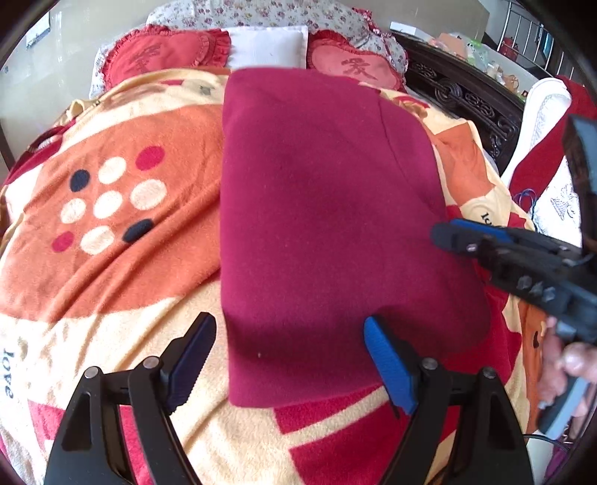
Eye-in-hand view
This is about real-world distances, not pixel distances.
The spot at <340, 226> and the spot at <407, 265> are 5.3 centimeters apart.
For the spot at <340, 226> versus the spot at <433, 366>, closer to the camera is the spot at <433, 366>.
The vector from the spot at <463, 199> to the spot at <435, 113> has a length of 32.2 centimeters.
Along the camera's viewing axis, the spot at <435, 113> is 40.1 centimeters out.
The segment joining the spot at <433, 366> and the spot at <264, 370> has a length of 8.4 centimeters.
